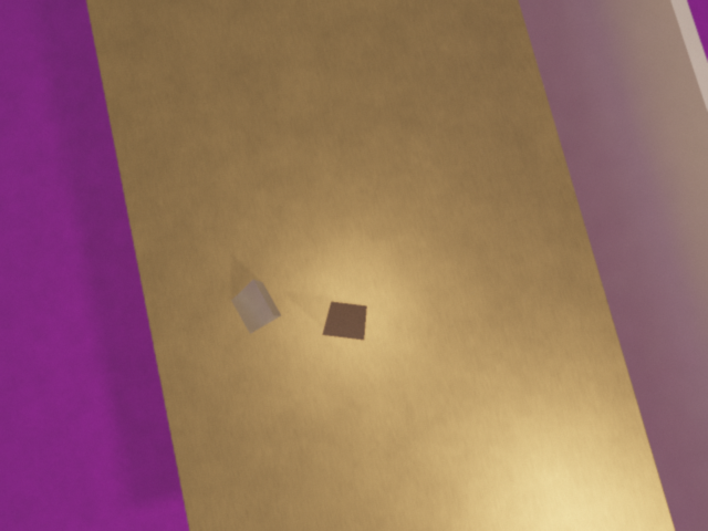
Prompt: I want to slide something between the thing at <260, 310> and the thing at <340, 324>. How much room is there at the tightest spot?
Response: 7.2 cm

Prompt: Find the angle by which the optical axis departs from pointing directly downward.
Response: 6 deg

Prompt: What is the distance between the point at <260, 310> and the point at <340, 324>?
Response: 11.8 cm

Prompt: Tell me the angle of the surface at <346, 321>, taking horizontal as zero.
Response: 65 deg

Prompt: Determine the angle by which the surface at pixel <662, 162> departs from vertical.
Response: 0 deg

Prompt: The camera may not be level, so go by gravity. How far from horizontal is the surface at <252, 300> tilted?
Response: 51 deg

